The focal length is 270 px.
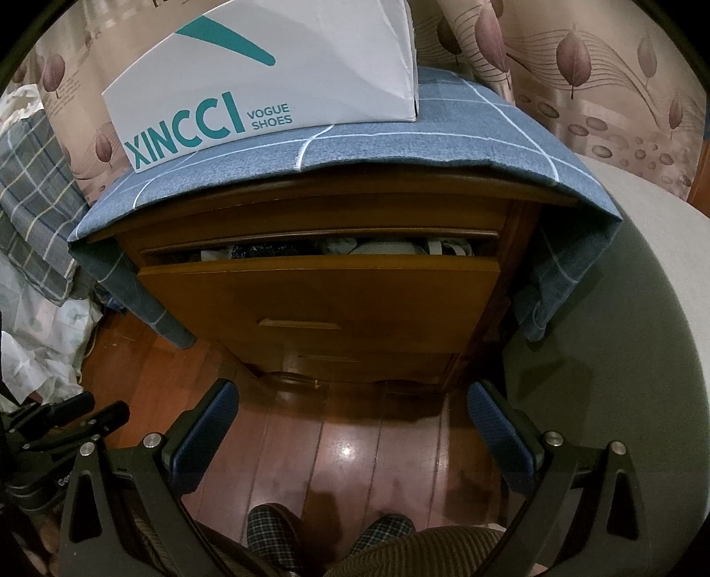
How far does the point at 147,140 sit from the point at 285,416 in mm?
547

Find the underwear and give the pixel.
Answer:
(337, 247)

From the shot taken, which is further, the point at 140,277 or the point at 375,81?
the point at 140,277

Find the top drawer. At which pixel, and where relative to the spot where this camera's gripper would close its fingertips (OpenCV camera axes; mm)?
(320, 302), offset (-36, -36, 143)

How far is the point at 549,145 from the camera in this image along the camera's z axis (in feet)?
0.40

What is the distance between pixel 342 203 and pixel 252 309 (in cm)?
17.1

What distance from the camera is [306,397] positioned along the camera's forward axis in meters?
0.56

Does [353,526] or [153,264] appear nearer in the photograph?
[153,264]

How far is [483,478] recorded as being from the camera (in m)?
0.42

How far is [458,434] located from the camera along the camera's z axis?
19.01 inches

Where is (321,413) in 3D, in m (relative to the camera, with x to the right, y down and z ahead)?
(-0.071, 0.234, 0.538)

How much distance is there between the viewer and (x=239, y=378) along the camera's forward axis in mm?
596

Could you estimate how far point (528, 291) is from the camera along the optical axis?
0.23 m

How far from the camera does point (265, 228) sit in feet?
0.73

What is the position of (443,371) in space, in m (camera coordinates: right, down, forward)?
(0.153, 0.121, 0.453)

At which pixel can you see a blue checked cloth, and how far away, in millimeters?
(400,138), 115 millimeters

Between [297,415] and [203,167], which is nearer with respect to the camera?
[203,167]

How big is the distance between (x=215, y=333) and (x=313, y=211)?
272 mm

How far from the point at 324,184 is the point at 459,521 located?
0.59m

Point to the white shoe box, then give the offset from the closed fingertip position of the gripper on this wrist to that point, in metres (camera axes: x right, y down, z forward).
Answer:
[266, 84], offset (-0.060, -0.181, 0.005)

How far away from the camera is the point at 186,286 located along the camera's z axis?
27.2 centimetres
